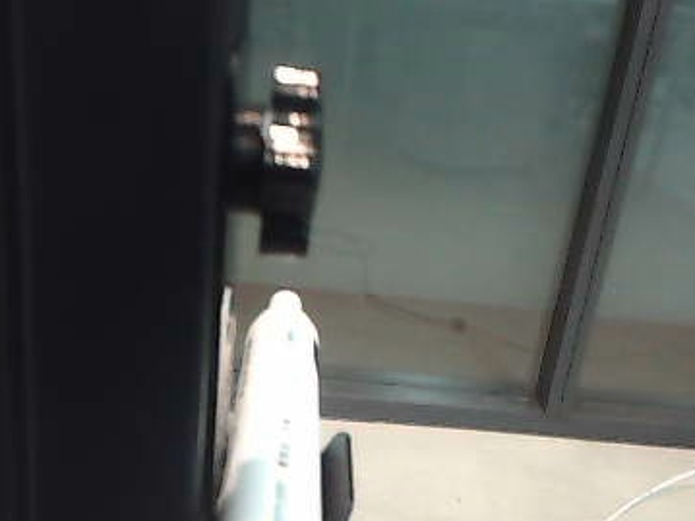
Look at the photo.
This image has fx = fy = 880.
- Now determine: the surface at (328, 258) or the surface at (225, 161), which is farther from the camera?
- the surface at (328, 258)
- Which is closer to where the photo was taken from, the surface at (76, 61) or the surface at (572, 59)?
- the surface at (76, 61)
- Find the distance between the surface at (204, 502) and the camera.
- 0.11 m
- Estimate the distance between the camera and the surface at (473, 37).
- 1.55 m
- please estimate depth for the surface at (486, 148)
- 1.63 m
- what is distance between the surface at (473, 37) and the surface at (225, 161)
- 1.52 m
